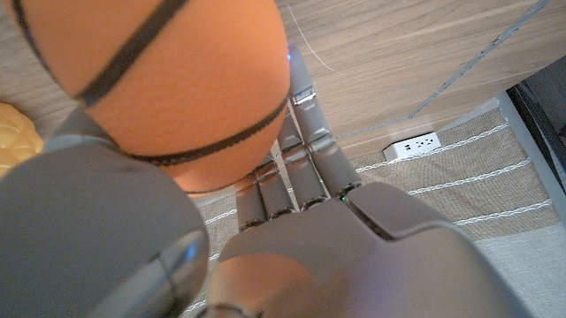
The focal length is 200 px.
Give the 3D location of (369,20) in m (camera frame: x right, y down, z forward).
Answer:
(0.066, -0.096, 0.145)

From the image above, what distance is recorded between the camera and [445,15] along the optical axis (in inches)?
6.38

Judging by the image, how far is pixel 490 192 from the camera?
579mm

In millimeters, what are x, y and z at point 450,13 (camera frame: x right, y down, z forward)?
(141, -113, 162)

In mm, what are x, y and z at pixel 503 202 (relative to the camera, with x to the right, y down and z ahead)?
(646, 103, 569)

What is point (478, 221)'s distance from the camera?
571 mm

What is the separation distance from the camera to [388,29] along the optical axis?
158 millimetres

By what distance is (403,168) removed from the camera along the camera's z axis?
0.623m

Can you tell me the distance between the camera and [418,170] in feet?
2.019

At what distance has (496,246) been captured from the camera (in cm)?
55.6

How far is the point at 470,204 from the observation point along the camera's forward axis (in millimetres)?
580

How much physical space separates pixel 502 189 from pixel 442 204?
0.162 metres

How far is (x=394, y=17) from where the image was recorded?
149 mm
